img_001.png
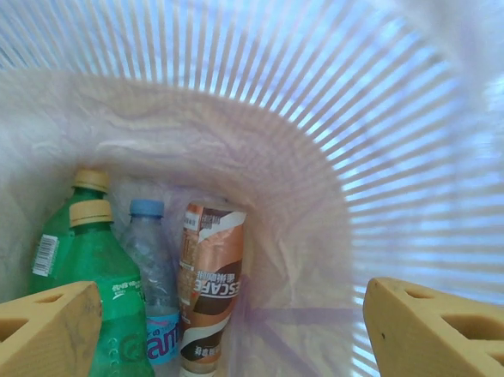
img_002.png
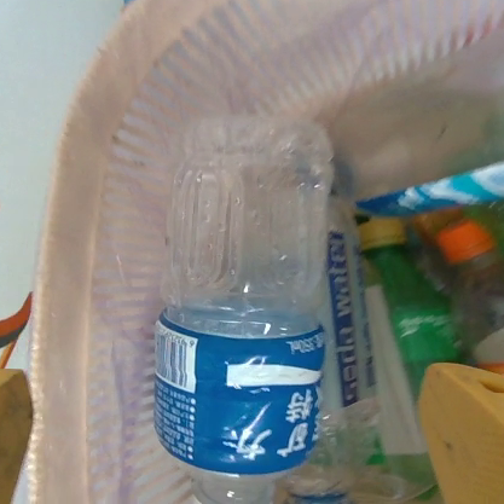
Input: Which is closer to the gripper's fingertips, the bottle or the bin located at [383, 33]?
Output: the bottle
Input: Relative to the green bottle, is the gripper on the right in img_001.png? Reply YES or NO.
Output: YES
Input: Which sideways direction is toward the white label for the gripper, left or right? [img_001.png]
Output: left
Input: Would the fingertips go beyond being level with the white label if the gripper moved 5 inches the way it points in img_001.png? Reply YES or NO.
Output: NO
